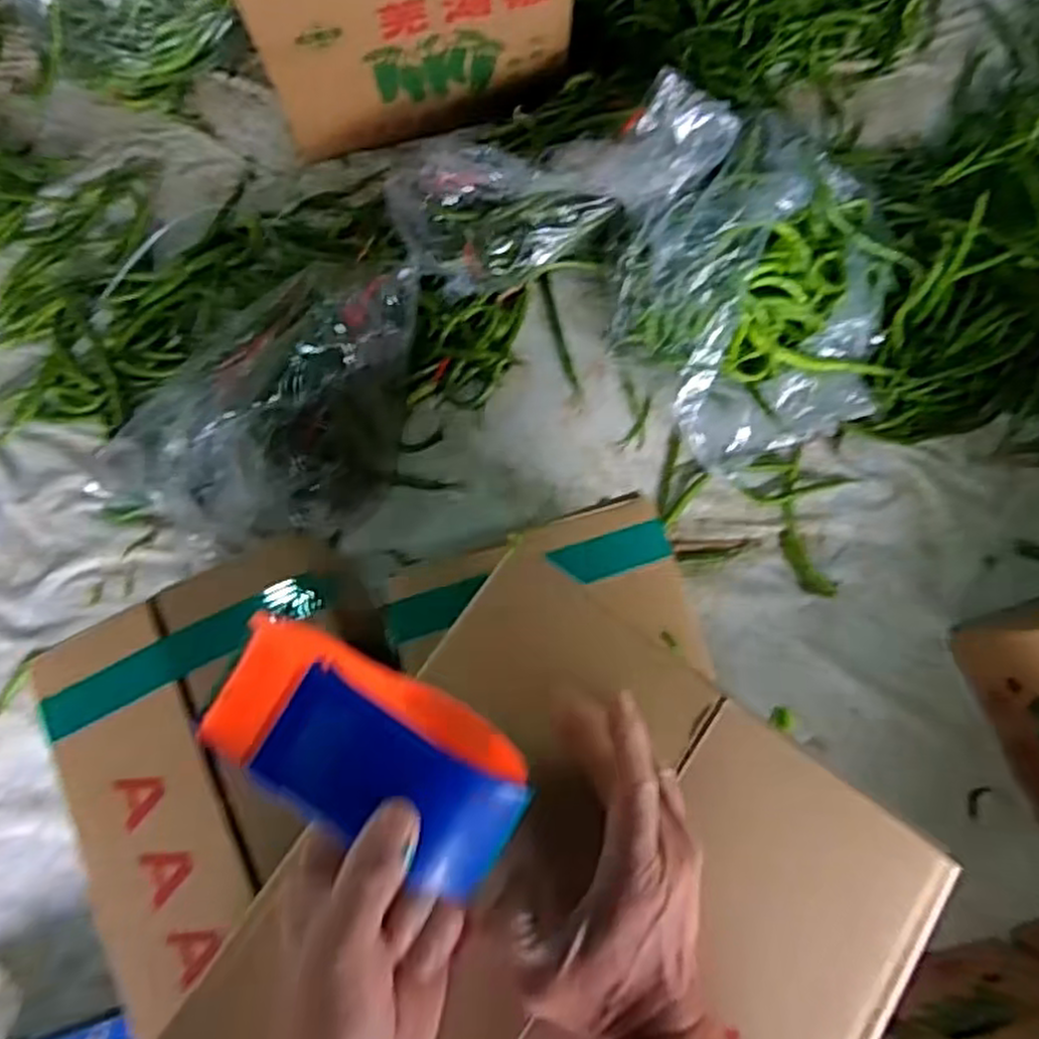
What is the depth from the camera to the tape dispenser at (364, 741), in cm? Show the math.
Edge pixels: (238, 657), (509, 844)
True size parallel to the image plane ≈ 15.8 cm
Size in pixels = √((509 − 238)² + (844 − 657)²) = 329 px
Focal length ≈ 740 px
Distance = focal length × true size / size in pixels = 740 × 15.8 / 329 = 35.5 cm
